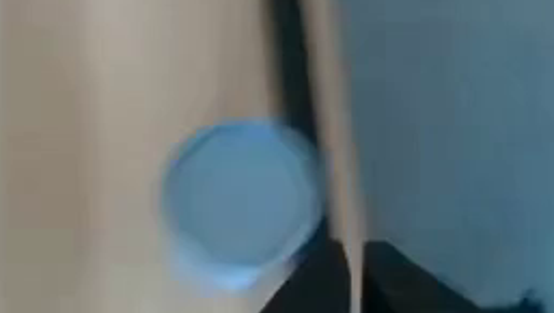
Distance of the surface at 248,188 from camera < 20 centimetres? no
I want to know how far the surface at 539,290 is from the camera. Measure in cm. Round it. 124 centimetres
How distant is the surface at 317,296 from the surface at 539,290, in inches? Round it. 50 inches
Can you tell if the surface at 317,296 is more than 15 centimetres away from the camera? no
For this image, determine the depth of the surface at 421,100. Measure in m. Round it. 1.32 metres
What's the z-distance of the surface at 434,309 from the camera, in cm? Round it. 8 centimetres
